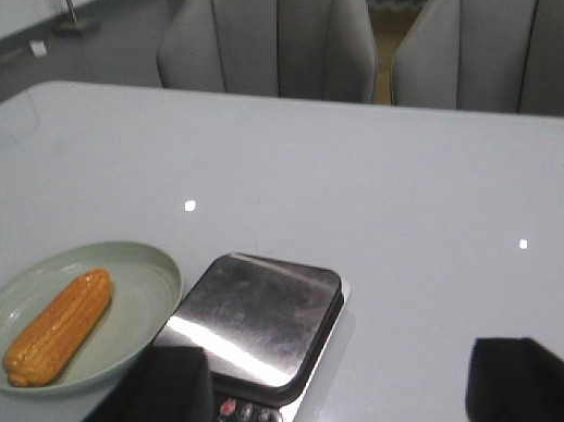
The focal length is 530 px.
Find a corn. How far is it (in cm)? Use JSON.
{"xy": [43, 348], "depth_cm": 46.0}
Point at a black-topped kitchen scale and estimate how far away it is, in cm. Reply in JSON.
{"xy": [260, 315], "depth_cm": 47.4}
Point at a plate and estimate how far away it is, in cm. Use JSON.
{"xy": [147, 280], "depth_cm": 57.2}
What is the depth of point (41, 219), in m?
0.70
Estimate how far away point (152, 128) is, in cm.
89.4
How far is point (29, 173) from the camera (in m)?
0.80
